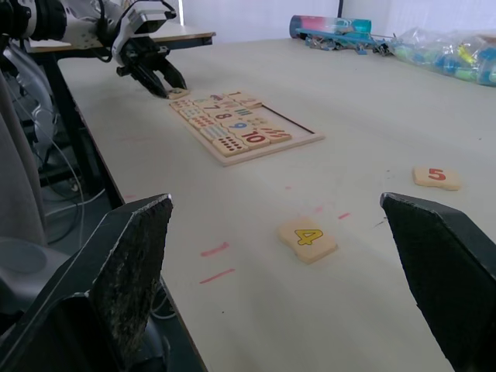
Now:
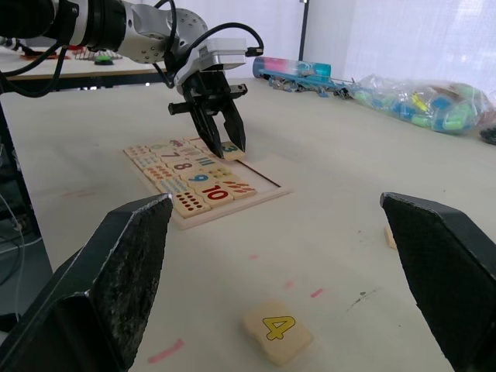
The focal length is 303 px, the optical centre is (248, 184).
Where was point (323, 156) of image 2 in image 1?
[357, 108]
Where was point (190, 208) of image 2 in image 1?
[231, 148]
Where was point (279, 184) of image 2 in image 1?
[313, 131]
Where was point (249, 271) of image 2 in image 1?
[284, 198]
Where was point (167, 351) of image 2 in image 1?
[216, 249]
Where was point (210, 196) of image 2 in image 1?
[249, 140]
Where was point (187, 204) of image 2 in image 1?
[228, 145]
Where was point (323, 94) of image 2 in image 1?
[362, 52]
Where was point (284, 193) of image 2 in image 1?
[317, 138]
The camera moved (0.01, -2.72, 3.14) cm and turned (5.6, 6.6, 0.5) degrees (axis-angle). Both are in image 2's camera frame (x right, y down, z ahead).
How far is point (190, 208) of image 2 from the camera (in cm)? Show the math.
In image 1: (231, 148)
Lens distortion: small
Without the rotation = (231, 148) rotated by (-5.6, -6.6, -0.5) degrees = (196, 178)
Disparity in y = 178 - 208 = -30 px
Pixels from centre = 178 - 184 = -6 px
Depth = (focal length × move down - pixels from centre × move ahead) / disparity = (303 × (-2.72) - (-6) × 3.14) / (-30) = (-824.16 - (-18.84)) / (-30) = -805.32 / (-30) = 26.8 cm
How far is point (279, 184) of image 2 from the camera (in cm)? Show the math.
In image 1: (313, 131)
Lens distortion: small
Without the rotation = (313, 131) rotated by (-5.6, -6.6, -0.5) degrees = (276, 161)
Disparity in y = 161 - 184 = -23 px
Pixels from centre = 161 - 184 = -23 px
Depth = (focal length × move down - pixels from centre × move ahead) / disparity = (303 × (-2.72) - (-23) × 3.14) / (-23) = (-824.16 - (-72.22)) / (-23) = -751.94 / (-23) = 32.7 cm
